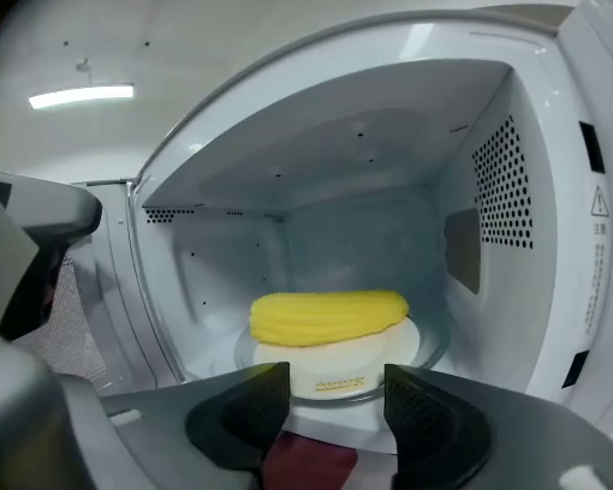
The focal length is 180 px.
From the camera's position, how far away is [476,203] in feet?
0.322

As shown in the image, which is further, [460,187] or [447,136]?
[460,187]

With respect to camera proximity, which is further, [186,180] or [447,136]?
[186,180]

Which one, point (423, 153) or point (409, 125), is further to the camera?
point (423, 153)

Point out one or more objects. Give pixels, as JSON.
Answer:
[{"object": "white plate", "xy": [355, 368]}, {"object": "yellow corn cob", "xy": [328, 317]}]

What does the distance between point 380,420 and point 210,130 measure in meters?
0.205

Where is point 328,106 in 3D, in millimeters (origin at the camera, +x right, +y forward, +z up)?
(9, 81, 69)

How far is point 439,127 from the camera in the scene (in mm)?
89

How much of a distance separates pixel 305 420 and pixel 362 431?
0.044 metres

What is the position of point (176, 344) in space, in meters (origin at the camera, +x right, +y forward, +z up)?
(-0.147, 0.163, -0.101)

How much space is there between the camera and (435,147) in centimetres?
11.6

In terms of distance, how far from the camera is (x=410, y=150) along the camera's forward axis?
0.420ft

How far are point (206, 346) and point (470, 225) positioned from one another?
29.9 cm

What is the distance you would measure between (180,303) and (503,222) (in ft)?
0.916

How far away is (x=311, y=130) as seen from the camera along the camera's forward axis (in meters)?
0.102

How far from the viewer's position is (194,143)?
10.3cm

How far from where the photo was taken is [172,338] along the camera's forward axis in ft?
0.530

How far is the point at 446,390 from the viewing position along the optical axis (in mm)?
40
